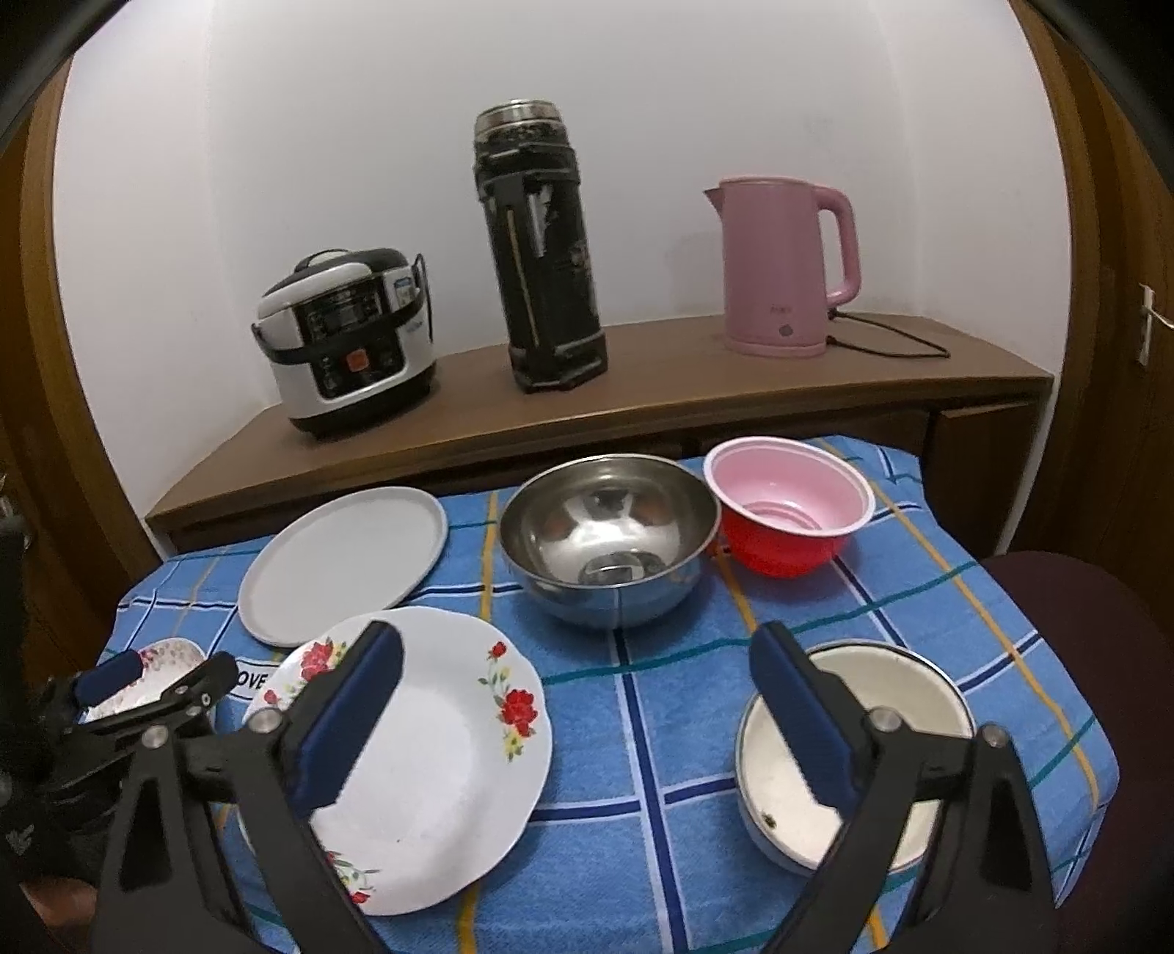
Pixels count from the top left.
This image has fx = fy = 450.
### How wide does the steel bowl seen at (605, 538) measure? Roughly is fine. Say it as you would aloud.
Twelve centimetres

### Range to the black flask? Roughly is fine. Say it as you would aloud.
Thirty-five centimetres

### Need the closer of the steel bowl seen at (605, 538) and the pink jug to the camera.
The steel bowl

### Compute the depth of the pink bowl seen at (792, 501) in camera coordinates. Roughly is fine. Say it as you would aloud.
Thirty centimetres

